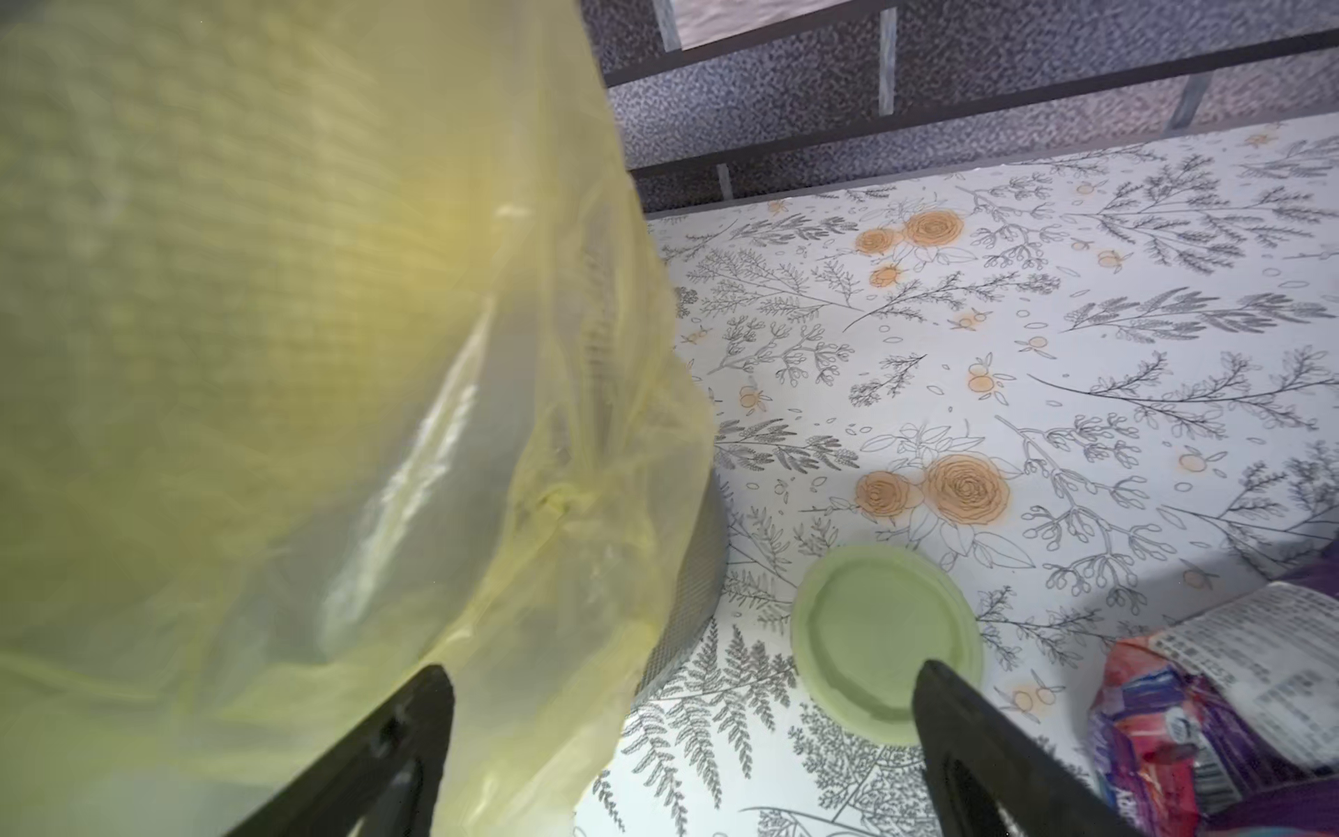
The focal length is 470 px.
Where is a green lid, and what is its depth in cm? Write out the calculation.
Pixel: (881, 617)
Endpoints: (815, 700), (948, 576)
Size in pixels = √((948 - 815)² + (700 - 576)²) = 182 px
Physical size ≈ 8.2 cm
Distance from the camera = focal length · physical size / size in pixels = 470 · 8.2 / 182 = 21.2 cm
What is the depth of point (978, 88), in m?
0.383
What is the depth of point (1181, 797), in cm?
15.7
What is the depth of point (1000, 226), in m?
0.336
